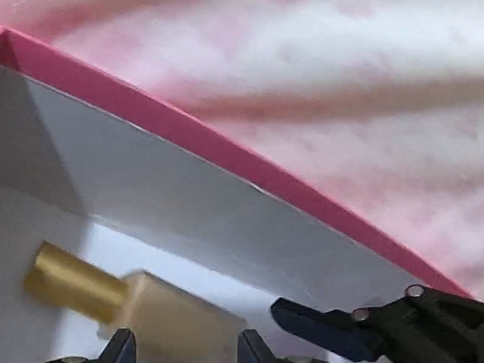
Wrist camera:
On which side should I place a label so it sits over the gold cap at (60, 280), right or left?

Left.

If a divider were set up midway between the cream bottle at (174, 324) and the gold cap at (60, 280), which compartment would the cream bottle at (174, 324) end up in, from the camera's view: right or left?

Right.

